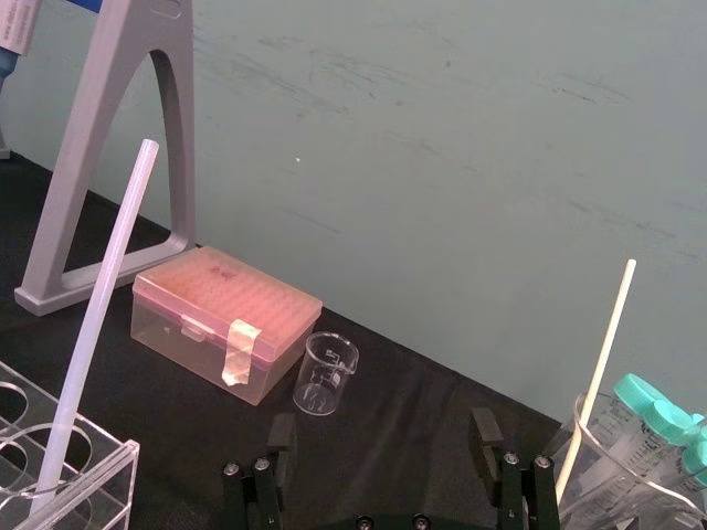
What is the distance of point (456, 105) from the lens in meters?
0.60

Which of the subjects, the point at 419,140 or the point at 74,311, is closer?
the point at 74,311

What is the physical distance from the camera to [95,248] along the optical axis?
41.0 cm

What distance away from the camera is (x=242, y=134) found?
0.72m

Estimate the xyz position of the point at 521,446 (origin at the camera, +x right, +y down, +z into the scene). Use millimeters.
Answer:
(135, 144, 357)

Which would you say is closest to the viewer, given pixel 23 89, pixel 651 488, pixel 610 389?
pixel 651 488

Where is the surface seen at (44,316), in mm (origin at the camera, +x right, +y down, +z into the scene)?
(-227, 32, 312)

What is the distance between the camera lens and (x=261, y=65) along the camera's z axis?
67.1cm

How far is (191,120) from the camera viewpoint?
36.2cm

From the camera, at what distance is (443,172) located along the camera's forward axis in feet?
2.09

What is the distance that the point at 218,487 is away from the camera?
24.4 cm

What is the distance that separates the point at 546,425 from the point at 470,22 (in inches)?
19.59

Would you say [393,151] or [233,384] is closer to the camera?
[233,384]

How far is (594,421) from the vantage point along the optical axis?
278mm

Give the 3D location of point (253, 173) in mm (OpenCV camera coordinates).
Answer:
(-177, -166, 736)

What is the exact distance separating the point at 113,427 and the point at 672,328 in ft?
2.21

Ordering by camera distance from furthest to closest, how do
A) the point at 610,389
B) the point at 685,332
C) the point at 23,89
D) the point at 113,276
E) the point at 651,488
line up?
1. the point at 23,89
2. the point at 610,389
3. the point at 685,332
4. the point at 651,488
5. the point at 113,276

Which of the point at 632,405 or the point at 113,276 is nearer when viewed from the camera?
the point at 113,276

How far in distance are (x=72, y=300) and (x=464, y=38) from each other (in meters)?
0.55

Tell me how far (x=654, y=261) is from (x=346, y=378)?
499mm

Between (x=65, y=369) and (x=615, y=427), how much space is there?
0.35m

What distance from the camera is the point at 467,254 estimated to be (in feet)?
2.17

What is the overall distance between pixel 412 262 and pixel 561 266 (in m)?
0.22
